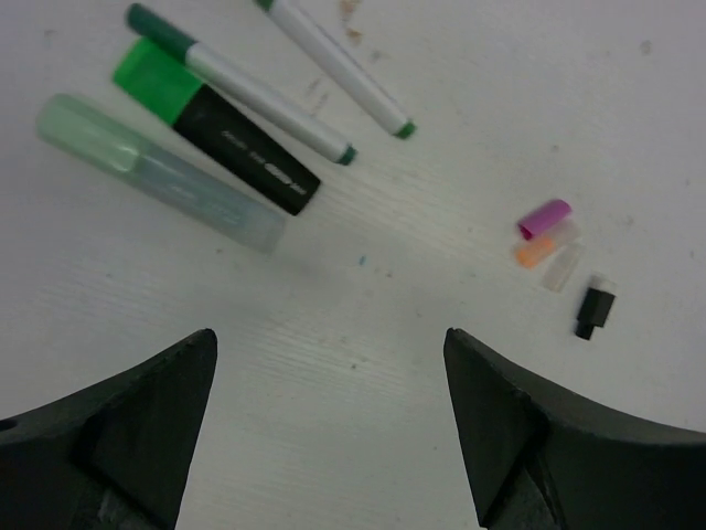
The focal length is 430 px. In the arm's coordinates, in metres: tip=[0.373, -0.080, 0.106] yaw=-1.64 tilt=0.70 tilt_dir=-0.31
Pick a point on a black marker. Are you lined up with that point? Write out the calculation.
Black marker: pixel (148, 74)
Going straight down, the gripper lands at: (309, 284)
Error right in the image ≈ -0.072 m
Error up in the image ≈ 0.102 m
Image right, in the arm's axes = (cos(yaw), sin(yaw)) = (cos(-1.64), sin(-1.64)) = (-0.069, -0.998)
Image up, in the arm's axes = (-sin(yaw), cos(yaw)) = (0.998, -0.069)
Move = error right × image right + error up × image up = -0.072 × (-0.069, -0.998) + 0.102 × (0.998, -0.069) = (0.107, 0.065) m
Goal = tip + move = (0.373, -0.080) + (0.107, 0.065) = (0.480, -0.015) m
Distance to move = √(0.107² + 0.065²) = 0.125 m
Lined up (within 0.02 m)? 0.125 ≥ 0.02, so no
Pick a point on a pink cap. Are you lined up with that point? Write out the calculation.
Pink cap: pixel (555, 210)
Going straight down, the gripper lands at: (309, 284)
Error right in the image ≈ 0.147 m
Error up in the image ≈ 0.041 m
Image right, in the arm's axes = (cos(yaw), sin(yaw)) = (cos(-1.64), sin(-1.64)) = (-0.069, -0.998)
Image up, in the arm's axes = (-sin(yaw), cos(yaw)) = (0.998, -0.069)
Move = error right × image right + error up × image up = 0.147 × (-0.069, -0.998) + 0.041 × (0.998, -0.069) = (0.031, -0.150) m
Goal = tip + move = (0.373, -0.080) + (0.031, -0.150) = (0.404, -0.230) m
Distance to move = √(0.031² + (-0.150)²) = 0.153 m
Lined up (within 0.02 m)? 0.153 ≥ 0.02, so no
